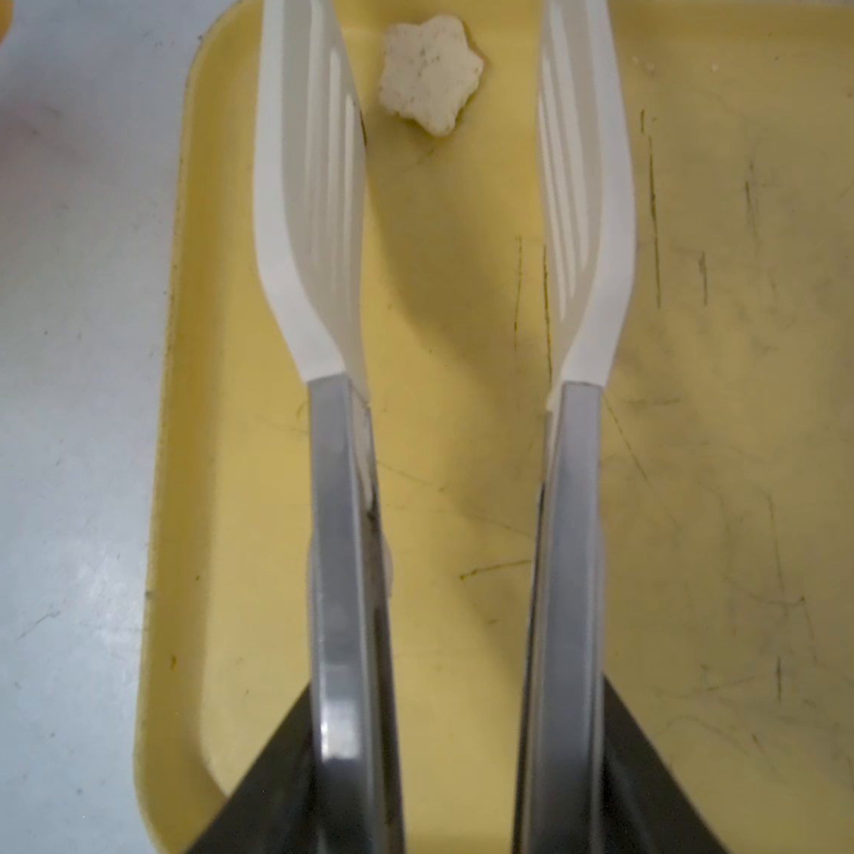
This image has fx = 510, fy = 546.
Operator: Should the hand be moved left or right to match up with the yellow tray @ (851, 340)?
Robot: Relative to my fingers, the yellow tray @ (851, 340) is on my right.
Operator: in my own camera frame should I move up or down so I'm pointing straight at the yellow tray @ (851, 340)
Robot: Pointing the TCP at the yellow tray @ (851, 340) means moving it in the image up.
Operator: Would a 17 centimeters advance of the TCP along its approach vector fall short of the yellow tray @ (851, 340)? Return a boolean.
Robot: False
